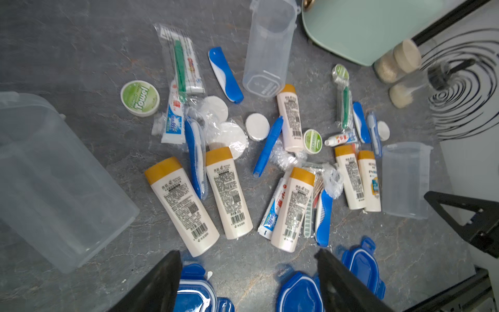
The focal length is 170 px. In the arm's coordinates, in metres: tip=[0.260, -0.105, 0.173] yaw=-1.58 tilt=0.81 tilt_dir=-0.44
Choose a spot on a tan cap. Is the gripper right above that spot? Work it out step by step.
Tan cap: pixel (163, 168)
Going straight down, the gripper lands at: (203, 228)
Gap right in the picture ≈ -0.053 m
Gap up in the picture ≈ 0.068 m
Picture right, in the arm's axes = (cos(yaw), sin(yaw)) = (cos(-1.58), sin(-1.58)) = (-0.009, -1.000)
Picture up, in the arm's axes = (-sin(yaw), cos(yaw)) = (1.000, -0.009)
Move = gap right × picture right + gap up × picture up = -0.053 × (-0.009, -1.000) + 0.068 × (1.000, -0.009) = (0.068, 0.052) m
Goal = tip + move = (0.260, -0.105) + (0.068, 0.052) = (0.328, -0.053) m
Length of the move = √(0.068² + 0.052²) = 0.086 m
Lined up (within 0.02 m)? 0.086 ≥ 0.02, so no
